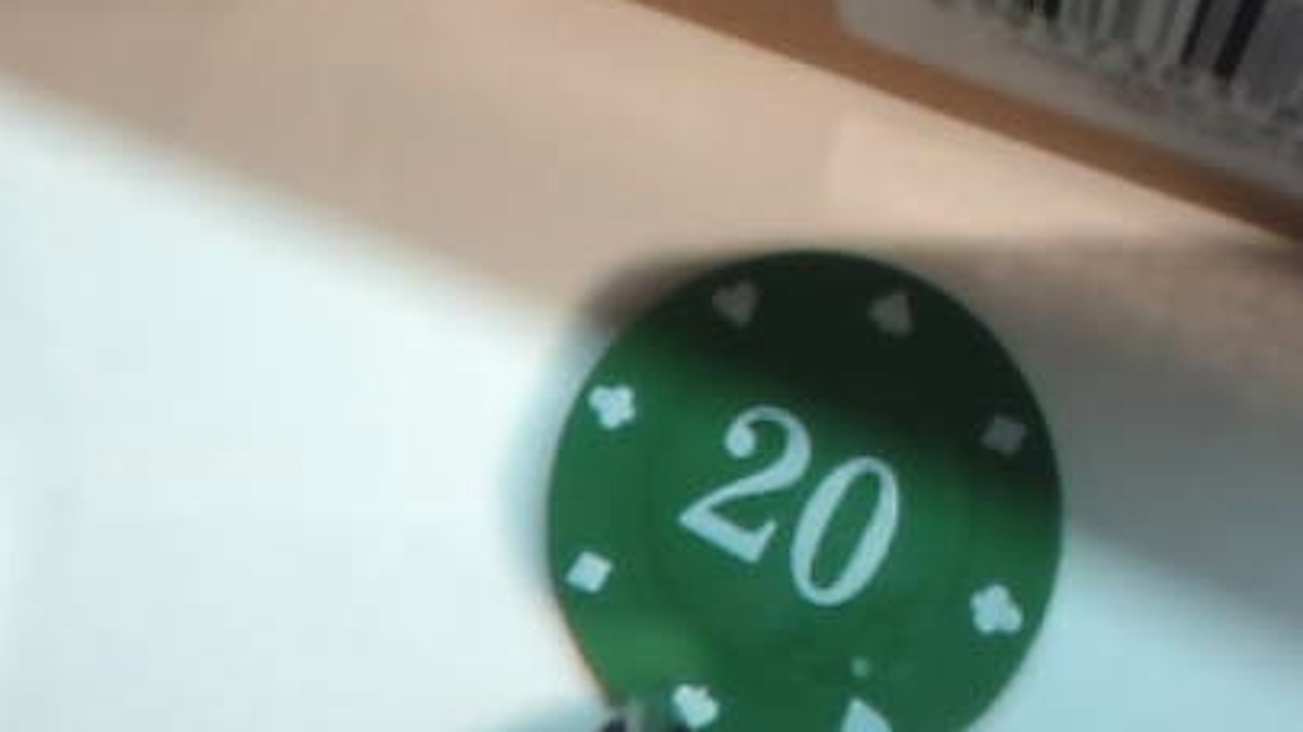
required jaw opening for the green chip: 1.5 inches
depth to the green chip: 4.3 inches
